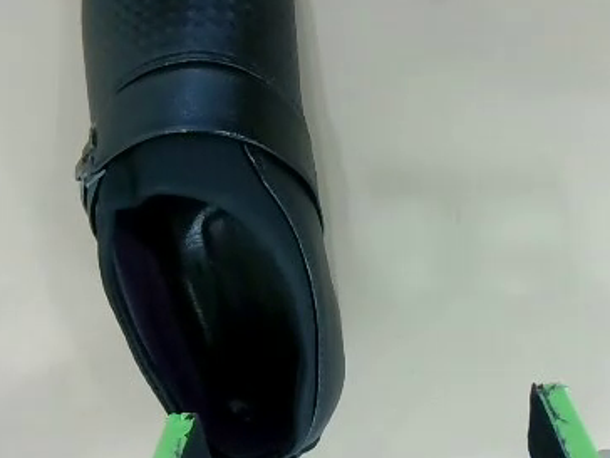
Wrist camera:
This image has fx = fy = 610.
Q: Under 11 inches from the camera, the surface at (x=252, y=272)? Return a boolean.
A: True
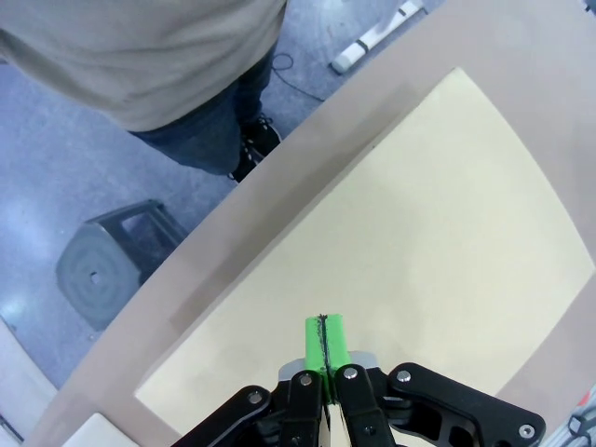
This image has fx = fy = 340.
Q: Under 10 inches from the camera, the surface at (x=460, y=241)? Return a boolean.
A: True
